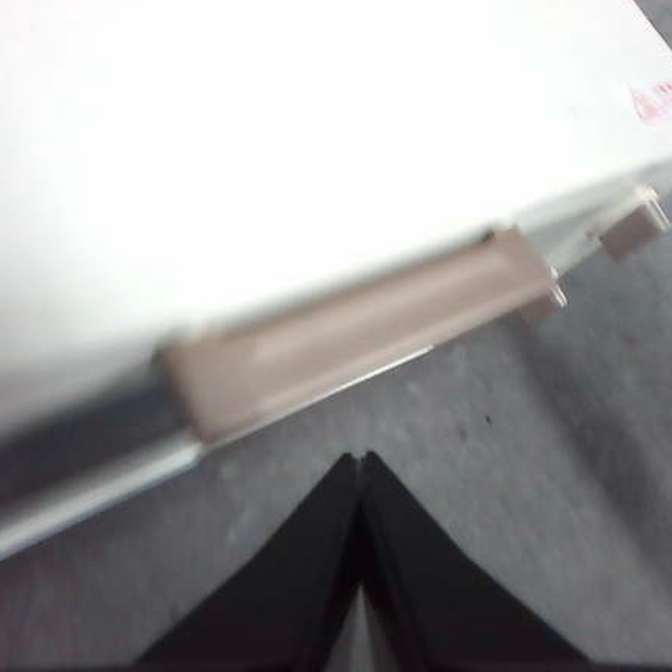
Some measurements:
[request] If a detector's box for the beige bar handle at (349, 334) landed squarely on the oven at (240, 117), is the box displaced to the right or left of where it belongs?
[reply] Left
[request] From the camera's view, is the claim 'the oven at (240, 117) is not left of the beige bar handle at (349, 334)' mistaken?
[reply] Yes
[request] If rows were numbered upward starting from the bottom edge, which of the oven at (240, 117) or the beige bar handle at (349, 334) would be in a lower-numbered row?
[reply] The beige bar handle
